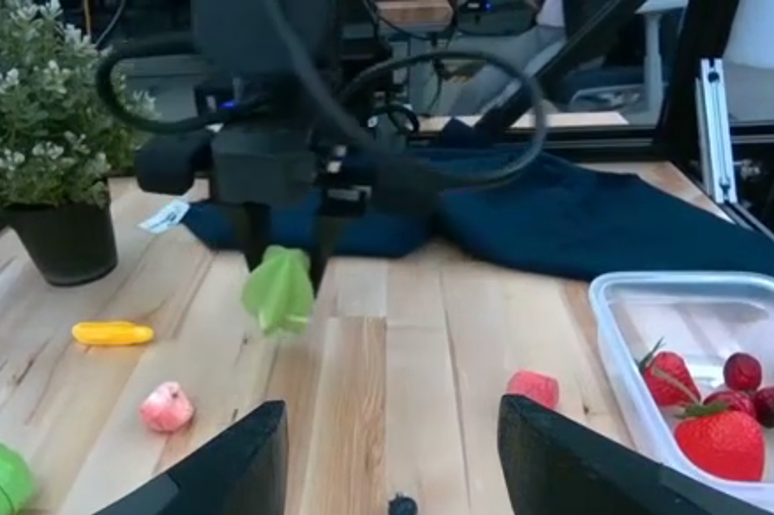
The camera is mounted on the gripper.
> Before grasping the small dark berry near x=399, y=508, what lateral and vertical alignment move is needed, in mm?
Right: 21 millimetres, down: 132 millimetres
> Is the tupperware near x=716, y=314 leftward or rightward of the gripper?
Right
> After a 690 millimetres push forward along its pointing axis, is the end effector still shy of the tupperware near x=716, y=314? Reply YES or NO.
NO
